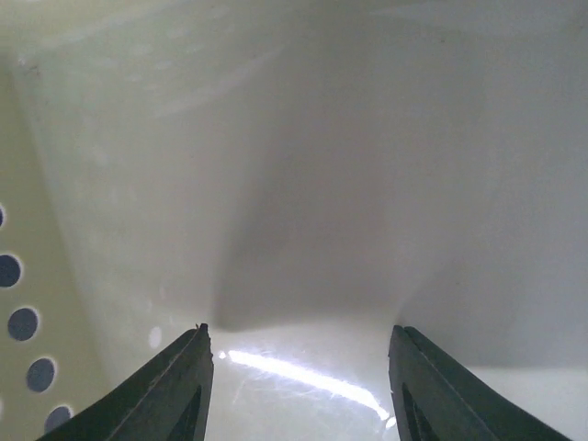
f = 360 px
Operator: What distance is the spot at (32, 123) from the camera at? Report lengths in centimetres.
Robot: 10.7
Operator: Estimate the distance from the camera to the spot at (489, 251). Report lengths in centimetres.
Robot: 9.0
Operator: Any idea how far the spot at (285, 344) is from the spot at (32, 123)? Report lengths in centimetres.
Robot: 10.0
